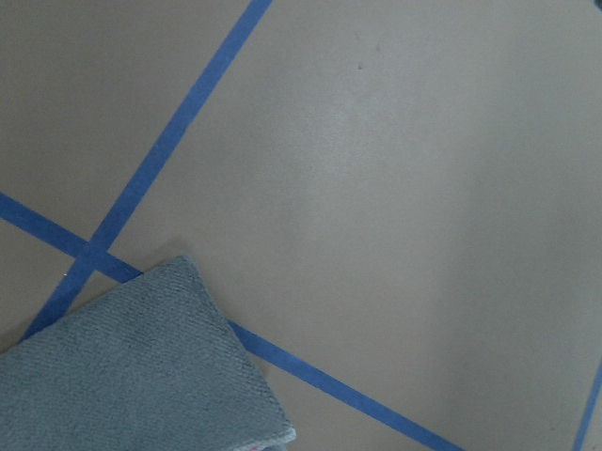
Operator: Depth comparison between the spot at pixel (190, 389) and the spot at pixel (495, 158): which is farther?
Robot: the spot at pixel (495, 158)
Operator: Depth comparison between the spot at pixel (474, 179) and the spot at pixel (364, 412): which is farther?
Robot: the spot at pixel (474, 179)
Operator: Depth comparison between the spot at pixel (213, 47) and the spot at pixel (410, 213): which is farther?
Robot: the spot at pixel (410, 213)
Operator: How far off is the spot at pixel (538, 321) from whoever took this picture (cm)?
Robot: ~33.9 cm
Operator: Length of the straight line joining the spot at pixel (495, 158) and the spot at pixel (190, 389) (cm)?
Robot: ~26.6 cm
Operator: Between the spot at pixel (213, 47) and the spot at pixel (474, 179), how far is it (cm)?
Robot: ~20.3 cm
